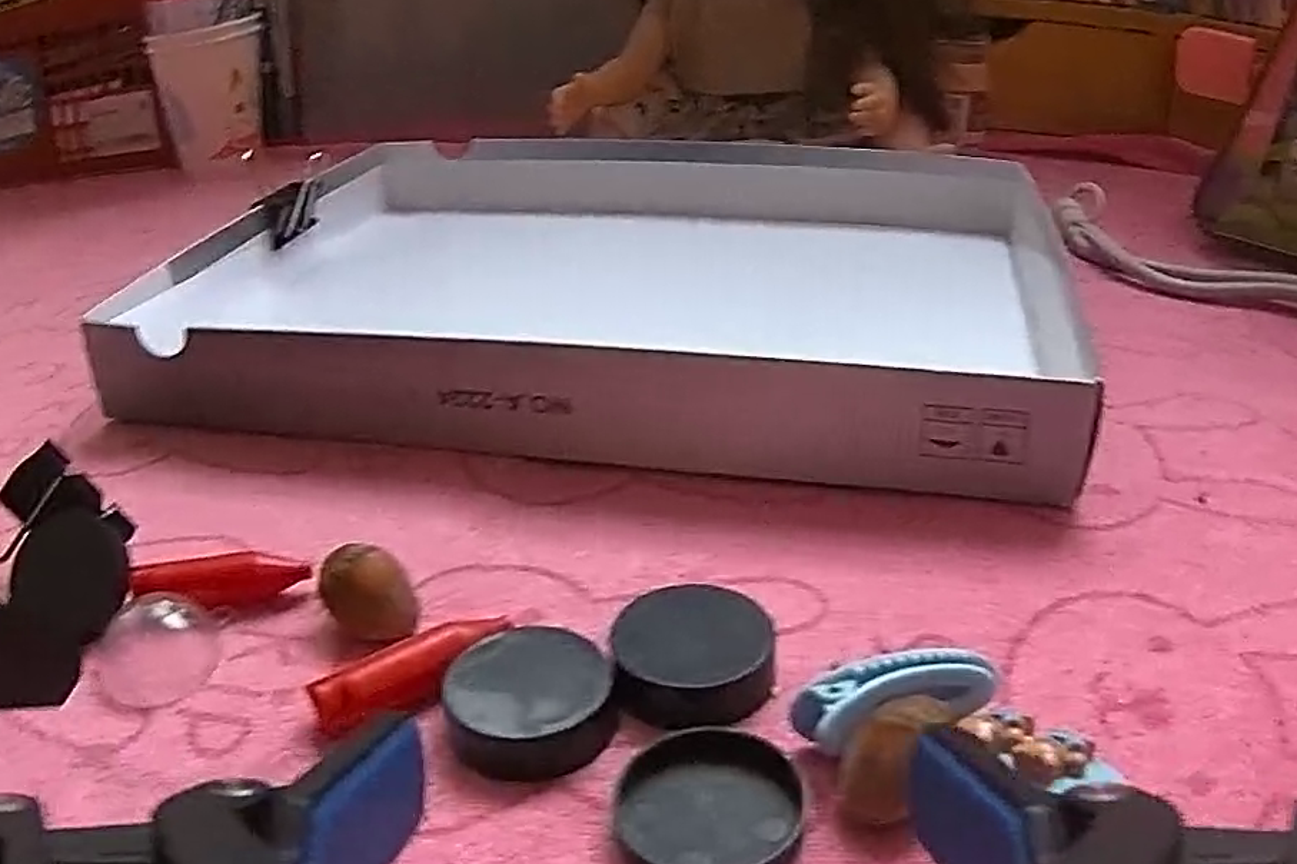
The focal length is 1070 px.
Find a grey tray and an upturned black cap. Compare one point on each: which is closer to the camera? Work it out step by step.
Grey tray: pixel (589, 419), depth ≈ 28.0 cm
Upturned black cap: pixel (711, 806), depth ≈ 18.2 cm
Compare the depths: 18.2 < 28.0
Closer: upturned black cap
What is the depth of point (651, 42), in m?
0.563
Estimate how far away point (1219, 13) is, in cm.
56.1
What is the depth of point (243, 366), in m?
0.296
